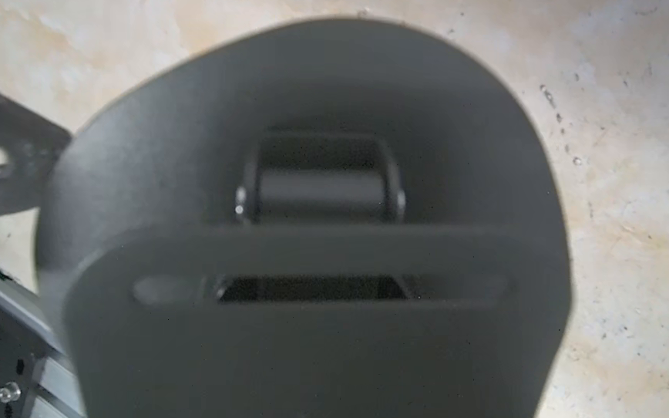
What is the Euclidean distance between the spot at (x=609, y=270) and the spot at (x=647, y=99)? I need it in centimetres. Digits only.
6.8

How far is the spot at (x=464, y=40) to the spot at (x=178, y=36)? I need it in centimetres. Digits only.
14.8

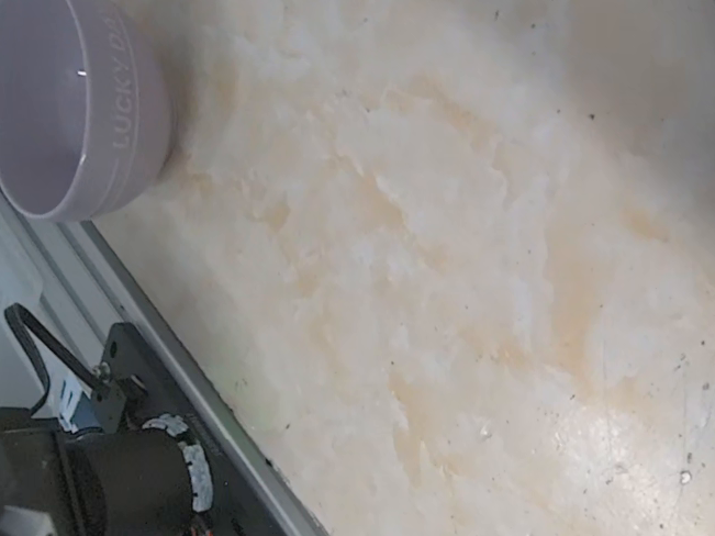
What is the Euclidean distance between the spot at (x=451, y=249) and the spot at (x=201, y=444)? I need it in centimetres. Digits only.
19.8

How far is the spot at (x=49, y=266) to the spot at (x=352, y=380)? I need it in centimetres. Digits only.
27.9

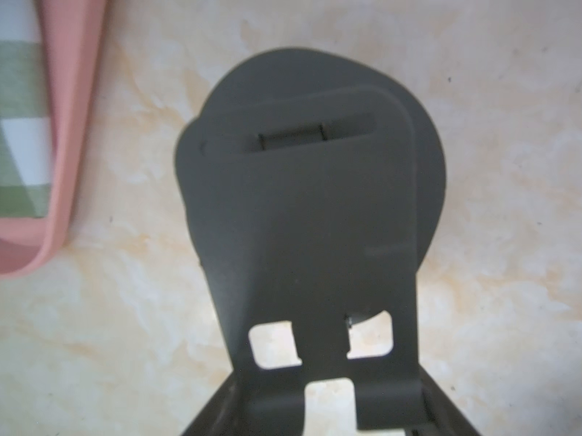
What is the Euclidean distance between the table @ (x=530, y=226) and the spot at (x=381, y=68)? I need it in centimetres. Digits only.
9.2

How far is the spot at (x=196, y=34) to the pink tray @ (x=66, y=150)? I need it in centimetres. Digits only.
7.2

